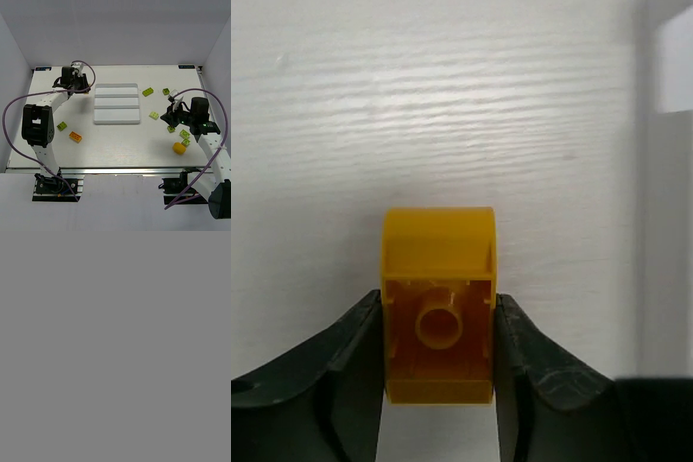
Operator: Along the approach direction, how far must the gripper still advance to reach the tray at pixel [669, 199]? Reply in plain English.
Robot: Something like 4.8 centimetres.
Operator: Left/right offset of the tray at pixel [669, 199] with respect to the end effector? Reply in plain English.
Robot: It comes to 8.7 centimetres right.
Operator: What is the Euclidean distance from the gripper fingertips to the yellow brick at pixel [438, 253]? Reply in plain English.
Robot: roughly 2.6 centimetres
